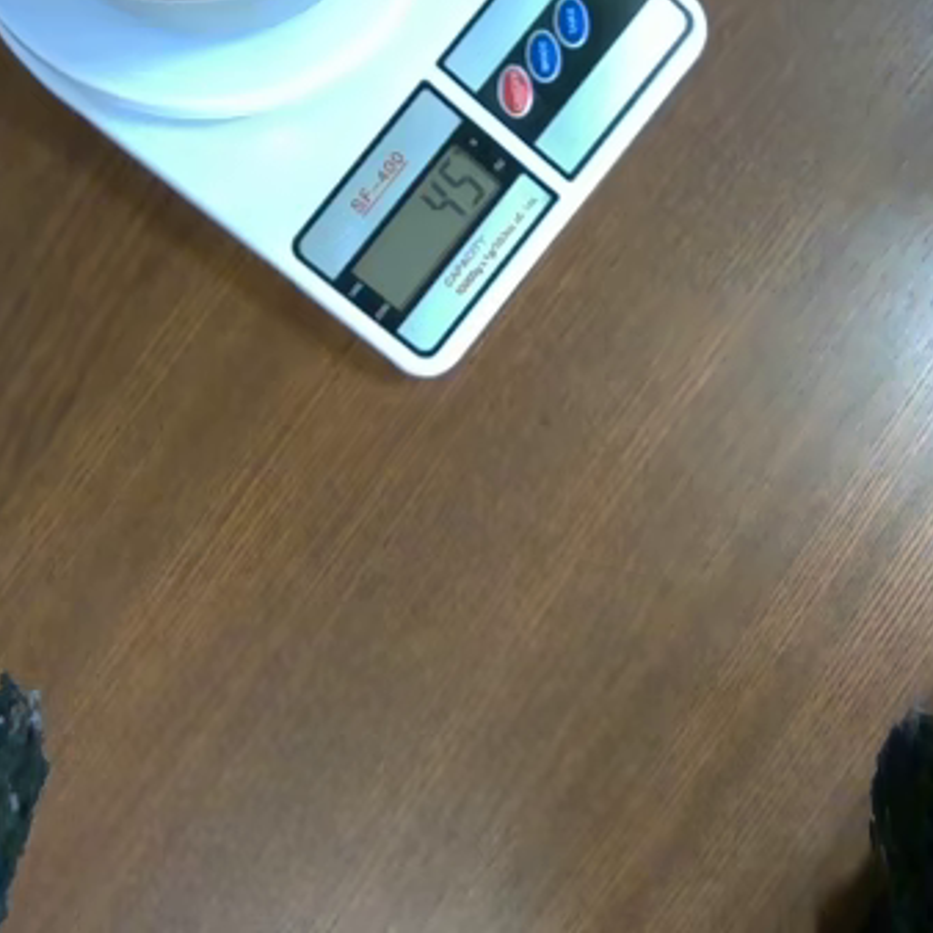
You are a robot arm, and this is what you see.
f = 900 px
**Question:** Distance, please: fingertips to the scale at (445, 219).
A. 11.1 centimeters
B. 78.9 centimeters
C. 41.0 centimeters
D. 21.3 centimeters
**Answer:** D

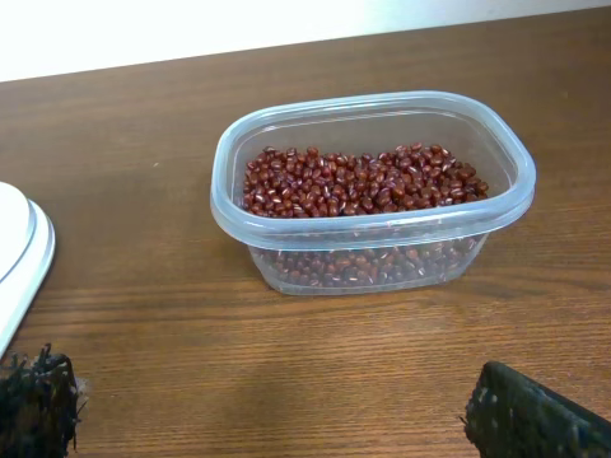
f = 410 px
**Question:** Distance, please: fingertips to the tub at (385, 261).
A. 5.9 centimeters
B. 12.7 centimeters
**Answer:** B

